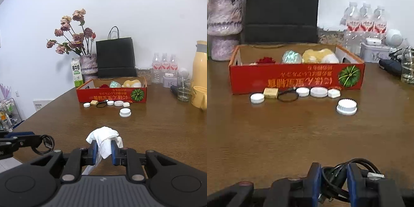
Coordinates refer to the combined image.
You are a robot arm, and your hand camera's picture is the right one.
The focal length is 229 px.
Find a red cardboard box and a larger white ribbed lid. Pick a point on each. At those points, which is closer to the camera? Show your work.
Red cardboard box: pixel (296, 78), depth ≈ 52.6 cm
Larger white ribbed lid: pixel (347, 106), depth ≈ 46.3 cm
Depths: 46.3 < 52.6
Answer: larger white ribbed lid
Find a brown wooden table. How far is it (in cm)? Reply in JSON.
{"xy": [214, 137], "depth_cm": 34.8}
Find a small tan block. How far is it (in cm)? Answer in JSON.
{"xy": [271, 93], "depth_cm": 49.4}
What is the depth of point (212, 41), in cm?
71.0
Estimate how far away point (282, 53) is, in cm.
70.7
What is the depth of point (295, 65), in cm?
50.8
